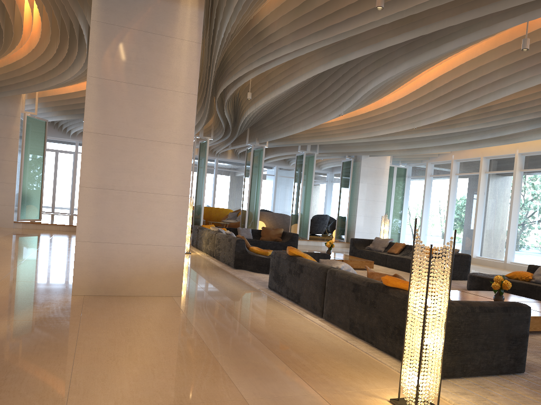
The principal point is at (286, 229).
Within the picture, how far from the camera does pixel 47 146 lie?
20.5m

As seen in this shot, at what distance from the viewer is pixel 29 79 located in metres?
10.9

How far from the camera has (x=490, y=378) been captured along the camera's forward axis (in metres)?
3.62

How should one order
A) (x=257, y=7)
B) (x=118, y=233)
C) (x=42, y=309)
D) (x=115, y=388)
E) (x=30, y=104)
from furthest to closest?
(x=30, y=104) > (x=257, y=7) > (x=118, y=233) > (x=42, y=309) > (x=115, y=388)

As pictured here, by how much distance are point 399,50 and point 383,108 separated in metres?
4.61

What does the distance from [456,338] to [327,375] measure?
100 cm

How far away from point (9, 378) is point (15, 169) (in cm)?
1274

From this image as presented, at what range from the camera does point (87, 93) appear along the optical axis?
5.29 metres

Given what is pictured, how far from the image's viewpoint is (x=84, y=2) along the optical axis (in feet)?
20.4

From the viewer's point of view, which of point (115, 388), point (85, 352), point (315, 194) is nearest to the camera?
point (115, 388)

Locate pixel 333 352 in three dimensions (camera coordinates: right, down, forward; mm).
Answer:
(398, 1054, 4025)

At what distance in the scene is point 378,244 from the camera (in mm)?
12782

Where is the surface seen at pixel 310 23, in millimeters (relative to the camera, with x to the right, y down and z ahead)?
(319, -2780, 6327)

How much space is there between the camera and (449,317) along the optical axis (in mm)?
3463

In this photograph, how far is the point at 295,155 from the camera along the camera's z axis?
1991 centimetres

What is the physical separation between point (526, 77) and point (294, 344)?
597 cm

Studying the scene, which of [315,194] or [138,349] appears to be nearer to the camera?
[138,349]

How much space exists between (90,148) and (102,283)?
1.57 m

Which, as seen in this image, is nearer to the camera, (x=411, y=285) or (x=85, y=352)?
(x=411, y=285)

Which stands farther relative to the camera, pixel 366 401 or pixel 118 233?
pixel 118 233

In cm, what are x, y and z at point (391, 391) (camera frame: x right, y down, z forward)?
(72, 111, 322)

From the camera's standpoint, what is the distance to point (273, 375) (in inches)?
131

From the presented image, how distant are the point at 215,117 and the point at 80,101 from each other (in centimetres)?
391
